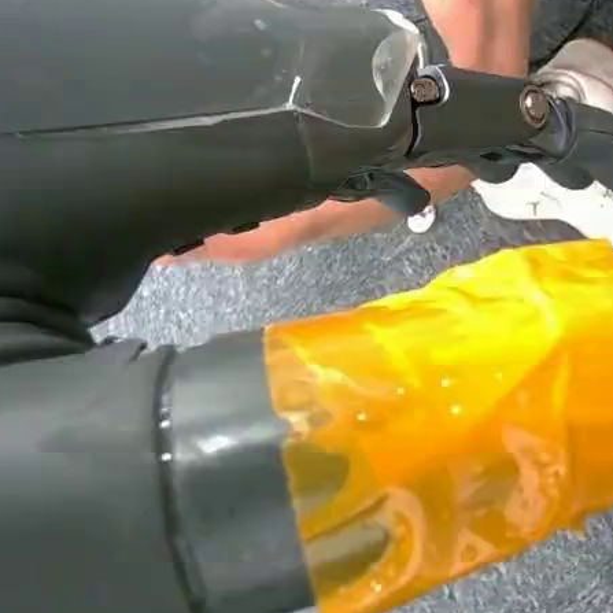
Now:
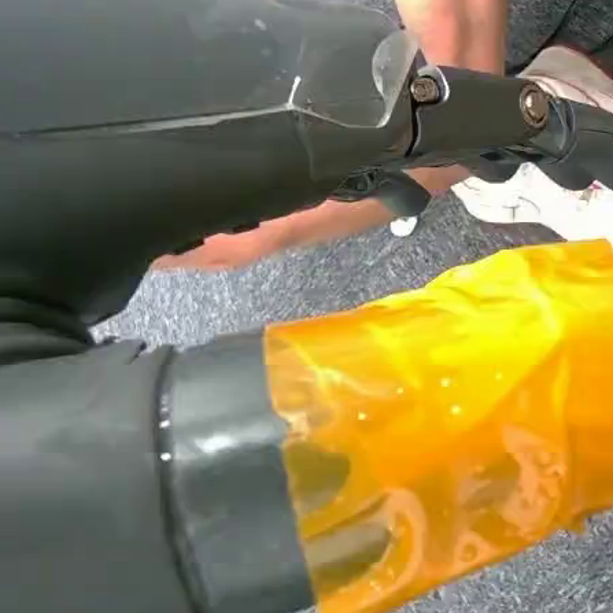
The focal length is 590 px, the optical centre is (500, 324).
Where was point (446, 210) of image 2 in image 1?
[465, 206]
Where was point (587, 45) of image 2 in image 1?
[611, 39]
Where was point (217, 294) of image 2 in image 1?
[232, 288]
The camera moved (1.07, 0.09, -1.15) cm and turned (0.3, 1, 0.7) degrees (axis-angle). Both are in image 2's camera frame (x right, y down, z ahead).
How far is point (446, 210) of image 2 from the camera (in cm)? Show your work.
Match in image 1: (465, 206)
Lens distortion: small
With the camera's turn undone = (465, 206) rotated by (-0.3, -1, -0.7) degrees = (453, 210)
Shift in x = 453 - 446 = 7 px, too small to triangulate
Estimated depth ≈ 79.3 cm
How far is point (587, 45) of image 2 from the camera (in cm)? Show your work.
Match in image 1: (611, 39)
Lens distortion: small
With the camera's turn undone = (611, 39) rotated by (-0.3, -1, -0.7) degrees = (597, 42)
Shift in x = 597 - 587 = 10 px
Pixels from centre = 597 - 500 = 97 px
Depth = (focal length × move right - pixels from centre × move ahead) / shift = (590 × 1.07 - 97 × (-1.15)) / 10 = (631.3 - (-111.55)) / 10 = 742.85 / 10 = 74.3 cm
